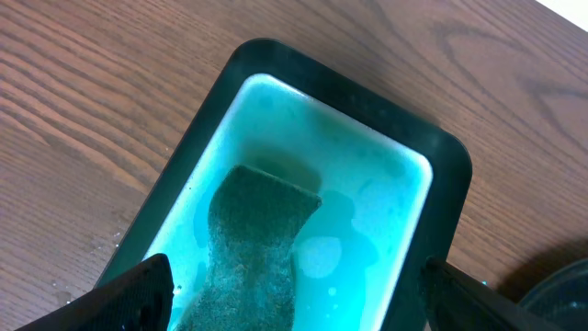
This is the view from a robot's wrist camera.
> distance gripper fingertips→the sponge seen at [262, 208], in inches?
3.7
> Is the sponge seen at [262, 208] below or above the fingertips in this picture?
above
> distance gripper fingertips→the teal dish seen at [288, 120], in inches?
6.0
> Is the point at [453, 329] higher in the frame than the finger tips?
no
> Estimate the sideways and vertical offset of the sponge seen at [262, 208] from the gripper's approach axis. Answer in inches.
0.8 to the left / 1.3 down
